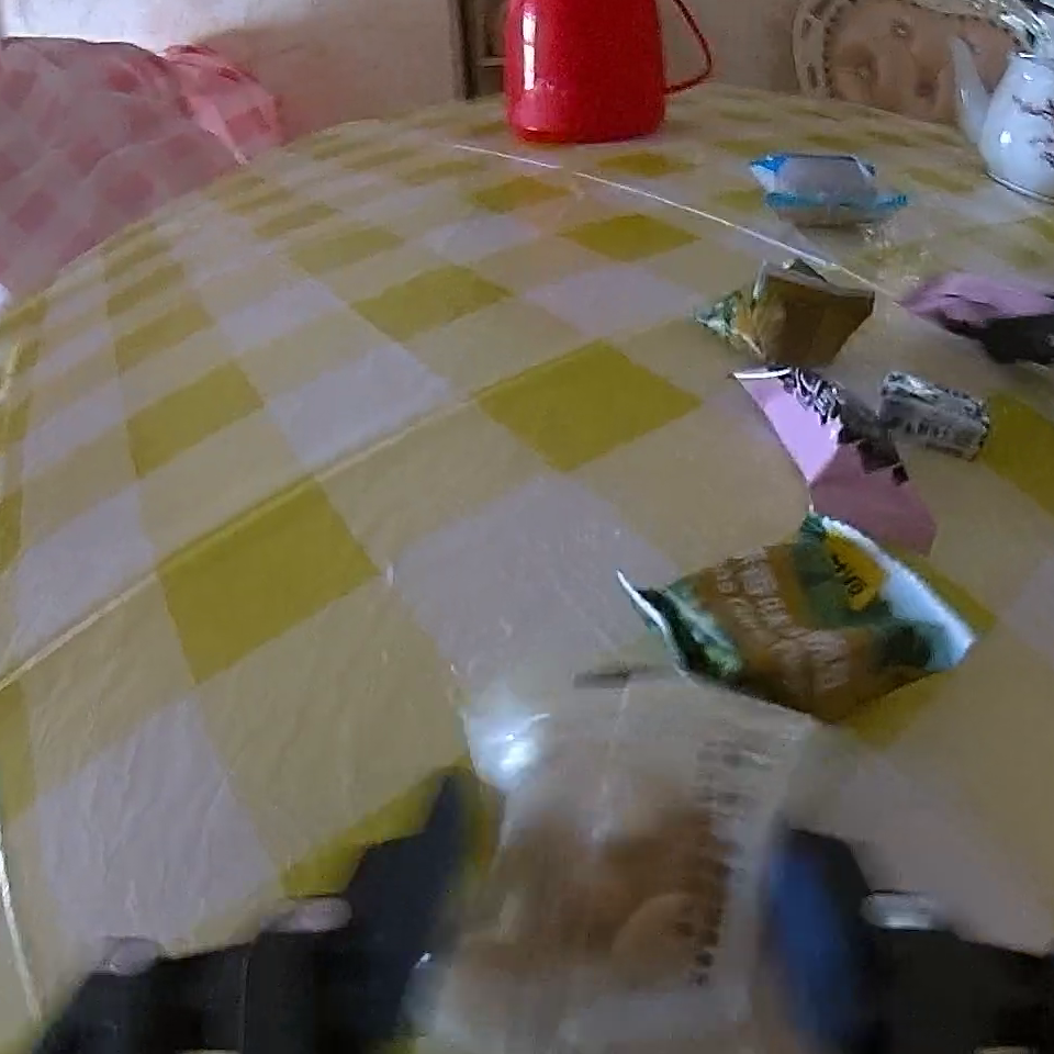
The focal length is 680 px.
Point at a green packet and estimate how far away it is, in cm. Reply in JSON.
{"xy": [816, 628], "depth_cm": 12.8}
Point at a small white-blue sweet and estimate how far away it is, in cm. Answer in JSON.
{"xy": [937, 414], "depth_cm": 18.9}
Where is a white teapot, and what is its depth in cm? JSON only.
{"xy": [1052, 123], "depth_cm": 36.9}
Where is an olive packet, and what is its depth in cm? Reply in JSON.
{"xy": [794, 321], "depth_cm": 19.9}
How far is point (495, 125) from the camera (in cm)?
52.0
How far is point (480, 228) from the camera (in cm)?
31.8
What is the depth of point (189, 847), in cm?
11.9
